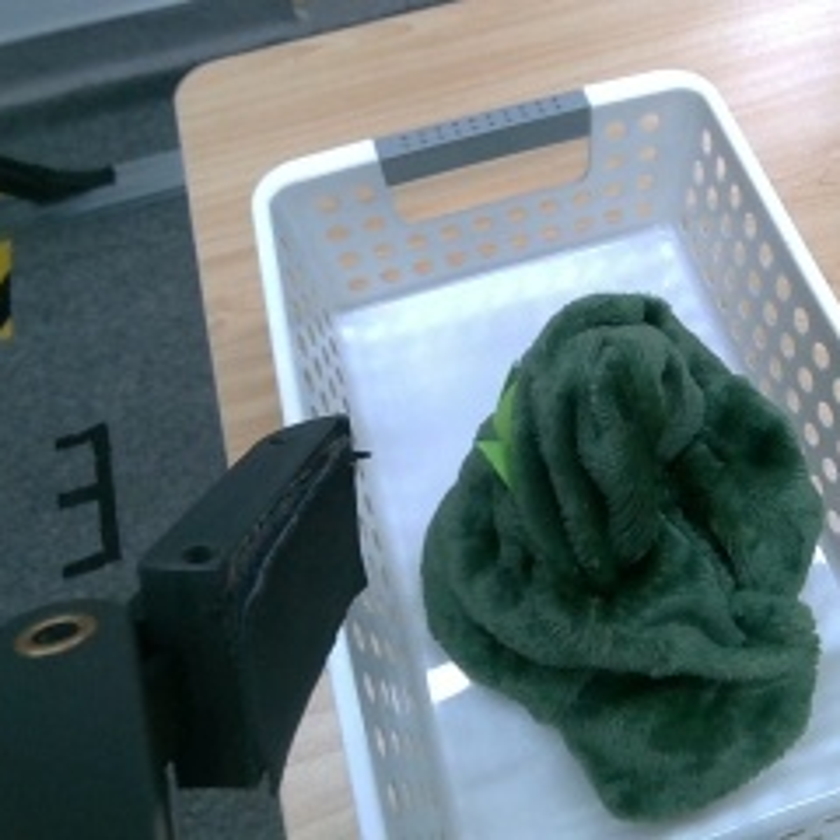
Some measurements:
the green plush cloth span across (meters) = 0.126
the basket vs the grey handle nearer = grey handle
